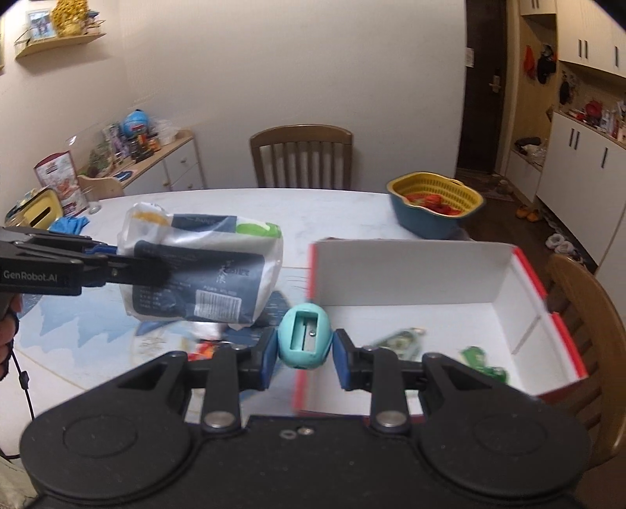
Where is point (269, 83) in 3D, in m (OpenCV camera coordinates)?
(-0.163, -0.821, 1.116)

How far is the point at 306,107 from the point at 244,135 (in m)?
0.33

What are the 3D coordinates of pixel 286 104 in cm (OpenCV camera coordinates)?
(-8.8, -73.4, 117.3)

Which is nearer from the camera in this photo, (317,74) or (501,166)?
(317,74)

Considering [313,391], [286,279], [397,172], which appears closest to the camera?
[313,391]

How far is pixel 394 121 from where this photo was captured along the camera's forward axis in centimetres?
116.3

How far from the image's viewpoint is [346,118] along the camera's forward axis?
1.19 m

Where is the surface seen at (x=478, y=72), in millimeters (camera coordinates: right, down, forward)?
(1690, -1909, 1999)

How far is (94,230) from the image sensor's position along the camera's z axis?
666mm

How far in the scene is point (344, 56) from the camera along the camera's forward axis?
100.3cm

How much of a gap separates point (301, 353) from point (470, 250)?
0.31 metres

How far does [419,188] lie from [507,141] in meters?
2.72

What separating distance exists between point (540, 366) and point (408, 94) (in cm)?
122.1

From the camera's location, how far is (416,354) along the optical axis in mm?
333

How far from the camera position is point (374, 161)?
4.256 ft

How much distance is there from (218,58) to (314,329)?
1.39 metres

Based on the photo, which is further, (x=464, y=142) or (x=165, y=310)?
(x=464, y=142)

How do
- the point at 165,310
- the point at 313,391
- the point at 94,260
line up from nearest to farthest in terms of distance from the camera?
1. the point at 94,260
2. the point at 165,310
3. the point at 313,391

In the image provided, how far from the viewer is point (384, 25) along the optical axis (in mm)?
880

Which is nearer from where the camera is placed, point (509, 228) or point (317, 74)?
point (317, 74)

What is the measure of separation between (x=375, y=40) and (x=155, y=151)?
1.08 m

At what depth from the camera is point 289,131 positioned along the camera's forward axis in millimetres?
1177

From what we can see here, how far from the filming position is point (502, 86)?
6.610 ft
